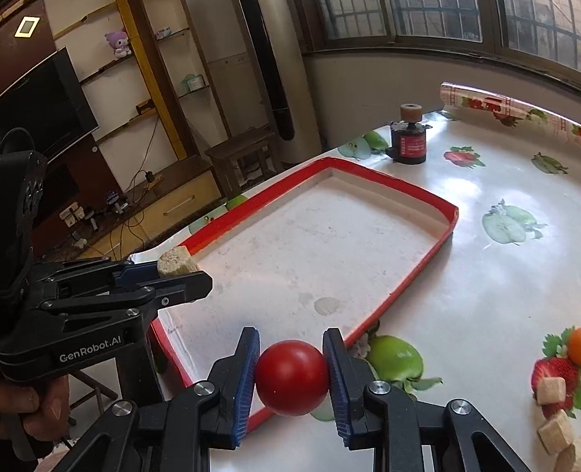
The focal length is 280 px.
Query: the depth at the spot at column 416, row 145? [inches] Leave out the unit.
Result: 14.6
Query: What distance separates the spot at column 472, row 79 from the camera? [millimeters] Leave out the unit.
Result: 980
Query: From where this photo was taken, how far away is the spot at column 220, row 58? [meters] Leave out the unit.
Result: 1.756
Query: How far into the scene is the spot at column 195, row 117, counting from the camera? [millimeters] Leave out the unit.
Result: 1832
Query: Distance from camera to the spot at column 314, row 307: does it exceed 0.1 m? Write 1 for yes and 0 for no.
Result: 1
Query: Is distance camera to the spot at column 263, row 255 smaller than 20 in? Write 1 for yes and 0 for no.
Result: 1
